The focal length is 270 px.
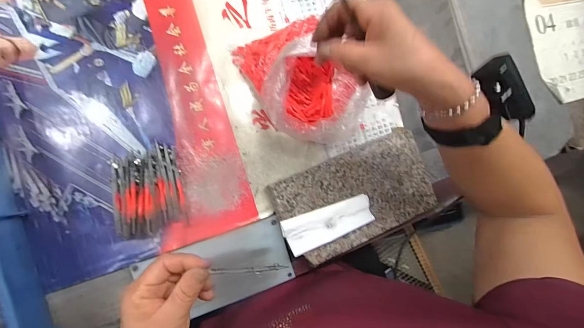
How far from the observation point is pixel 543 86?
1.770 feet

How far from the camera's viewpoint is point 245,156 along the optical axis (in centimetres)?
39.5

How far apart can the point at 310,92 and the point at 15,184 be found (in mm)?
396

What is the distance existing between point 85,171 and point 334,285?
1.151 feet

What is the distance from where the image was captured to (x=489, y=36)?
51.8cm

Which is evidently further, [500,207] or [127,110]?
[127,110]

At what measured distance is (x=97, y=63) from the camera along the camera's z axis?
35.9 cm

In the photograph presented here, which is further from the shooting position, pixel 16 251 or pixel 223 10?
pixel 223 10

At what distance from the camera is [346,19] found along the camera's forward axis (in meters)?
0.258

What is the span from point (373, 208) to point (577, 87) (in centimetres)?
51.0

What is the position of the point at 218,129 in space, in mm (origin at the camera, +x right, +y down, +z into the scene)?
(-106, -49, 392)

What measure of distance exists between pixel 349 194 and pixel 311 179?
0.208ft

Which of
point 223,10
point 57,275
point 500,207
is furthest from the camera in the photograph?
point 223,10

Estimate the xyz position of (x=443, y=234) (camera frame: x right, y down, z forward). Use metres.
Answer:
(0.589, 0.275, 1.067)

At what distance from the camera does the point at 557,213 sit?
28.4 centimetres

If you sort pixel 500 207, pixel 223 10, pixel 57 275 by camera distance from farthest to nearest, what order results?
pixel 223 10
pixel 57 275
pixel 500 207

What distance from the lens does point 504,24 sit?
536 millimetres

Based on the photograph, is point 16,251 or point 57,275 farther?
point 57,275

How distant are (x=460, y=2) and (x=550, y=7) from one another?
0.708 ft

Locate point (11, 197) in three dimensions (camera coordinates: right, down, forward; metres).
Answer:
(-0.334, 0.040, 0.324)

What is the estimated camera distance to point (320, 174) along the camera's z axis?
0.399 m

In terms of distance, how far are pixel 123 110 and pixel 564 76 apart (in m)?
0.793

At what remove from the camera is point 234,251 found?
0.387 m
